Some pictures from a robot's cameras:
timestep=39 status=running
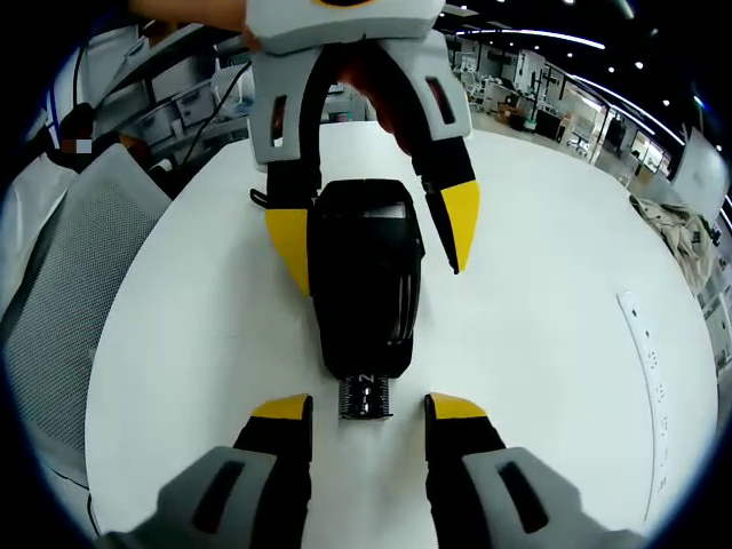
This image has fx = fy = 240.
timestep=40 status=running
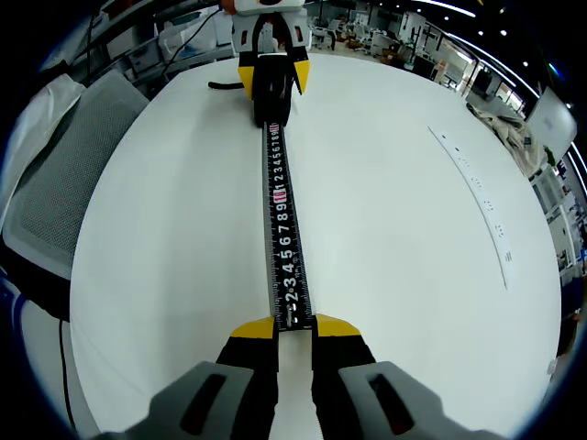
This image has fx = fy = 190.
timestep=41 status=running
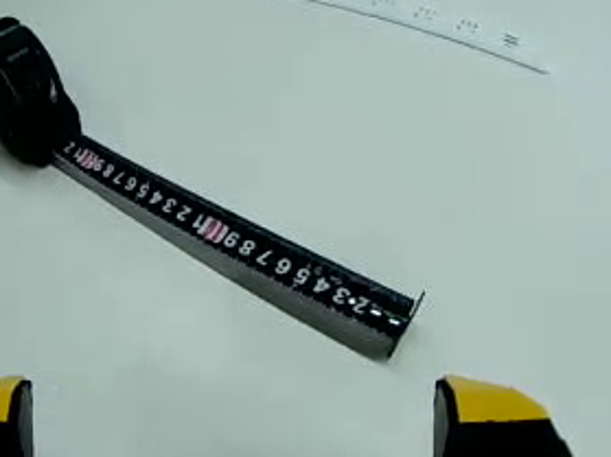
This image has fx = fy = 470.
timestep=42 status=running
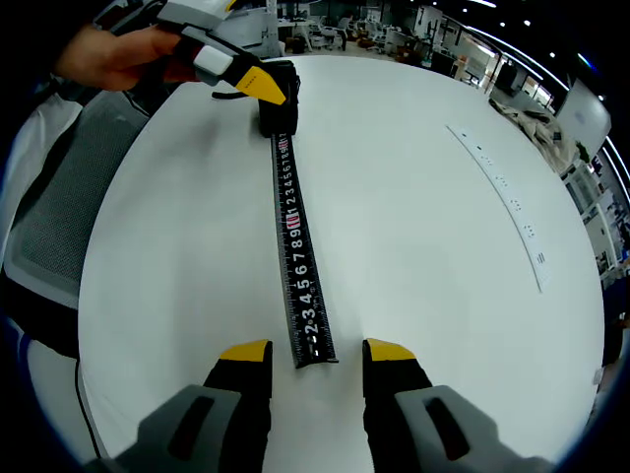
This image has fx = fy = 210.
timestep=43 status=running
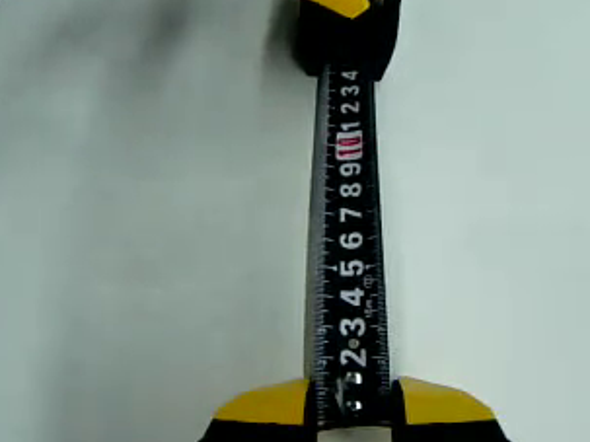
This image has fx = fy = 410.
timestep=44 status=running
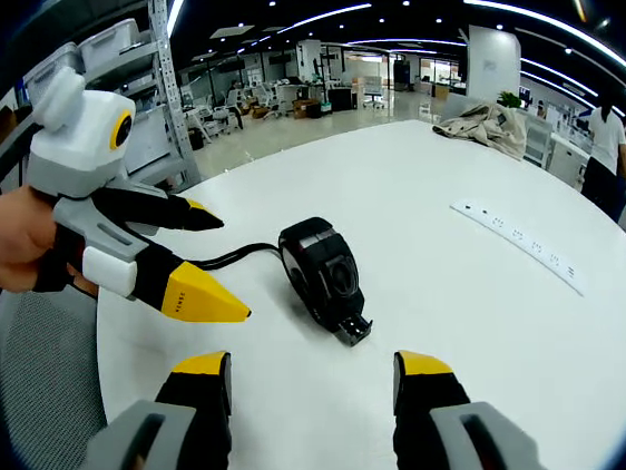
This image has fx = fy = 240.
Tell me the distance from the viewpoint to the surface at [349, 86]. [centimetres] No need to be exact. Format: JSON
{"value_cm": 456}
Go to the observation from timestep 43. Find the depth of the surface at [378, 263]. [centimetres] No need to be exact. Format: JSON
{"value_cm": 13}
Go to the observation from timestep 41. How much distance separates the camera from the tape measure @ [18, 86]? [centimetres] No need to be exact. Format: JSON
{"value_cm": 22}
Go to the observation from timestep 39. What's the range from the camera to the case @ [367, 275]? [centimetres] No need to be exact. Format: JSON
{"value_cm": 9}
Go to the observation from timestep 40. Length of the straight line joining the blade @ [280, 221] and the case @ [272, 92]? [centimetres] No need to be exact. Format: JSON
{"value_cm": 15}
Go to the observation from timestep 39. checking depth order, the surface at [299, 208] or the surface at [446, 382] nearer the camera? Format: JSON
{"value": "surface at [299, 208]"}
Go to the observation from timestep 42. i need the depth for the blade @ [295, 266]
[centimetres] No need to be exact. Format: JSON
{"value_cm": 14}
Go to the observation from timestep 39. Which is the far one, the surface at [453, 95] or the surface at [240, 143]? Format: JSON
{"value": "surface at [240, 143]"}
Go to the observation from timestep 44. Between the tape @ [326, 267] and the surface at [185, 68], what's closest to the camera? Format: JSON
{"value": "tape @ [326, 267]"}
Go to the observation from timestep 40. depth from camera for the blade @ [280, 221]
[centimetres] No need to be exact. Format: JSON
{"value_cm": 15}
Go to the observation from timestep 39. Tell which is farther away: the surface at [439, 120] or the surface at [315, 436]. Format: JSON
{"value": "surface at [315, 436]"}
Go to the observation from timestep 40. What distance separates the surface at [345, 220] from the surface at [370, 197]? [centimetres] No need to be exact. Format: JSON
{"value_cm": 4}
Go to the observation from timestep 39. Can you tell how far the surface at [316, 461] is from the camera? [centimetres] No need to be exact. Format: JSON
{"value_cm": 10}
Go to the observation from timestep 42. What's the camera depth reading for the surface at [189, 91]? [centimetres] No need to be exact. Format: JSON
{"value_cm": 34}
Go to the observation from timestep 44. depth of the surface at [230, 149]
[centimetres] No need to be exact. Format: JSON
{"value_cm": 320}
